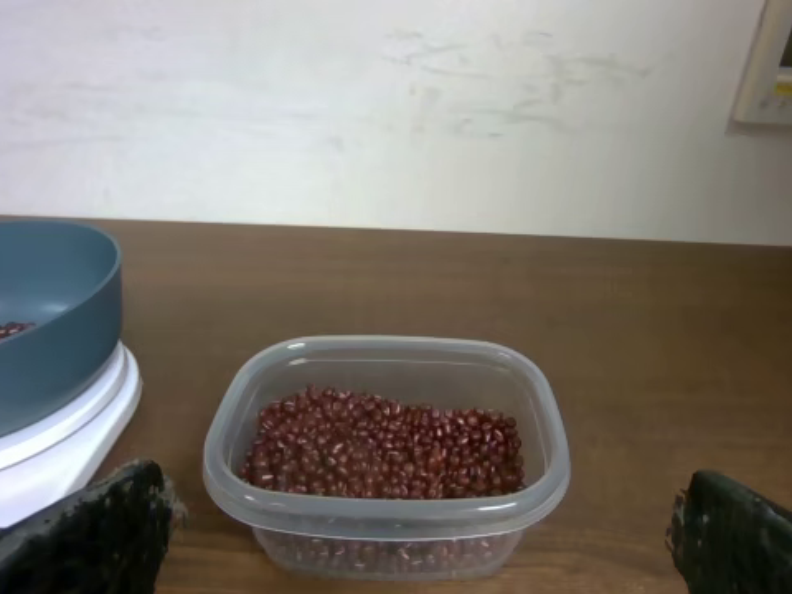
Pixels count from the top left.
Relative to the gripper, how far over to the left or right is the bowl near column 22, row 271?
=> 274 mm left, approximately.
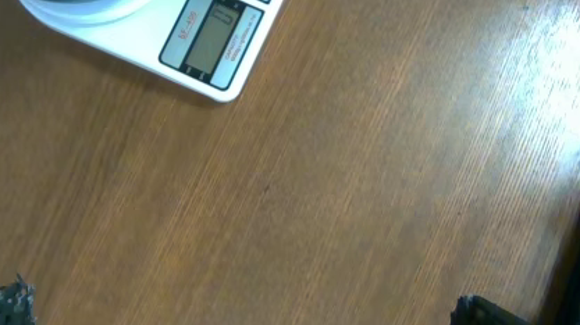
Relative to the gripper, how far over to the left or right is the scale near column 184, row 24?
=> 47 mm left, approximately.
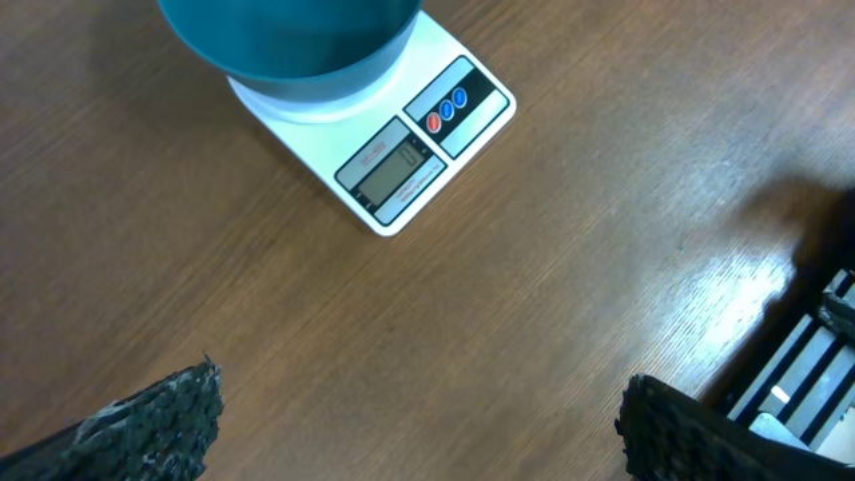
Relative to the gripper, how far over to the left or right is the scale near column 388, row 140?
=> 30 mm left, approximately.
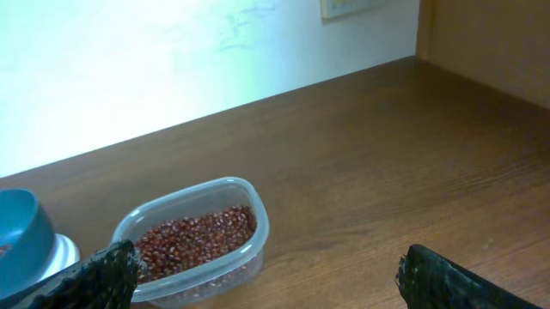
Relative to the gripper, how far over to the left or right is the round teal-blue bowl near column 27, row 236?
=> 255 mm left, approximately.
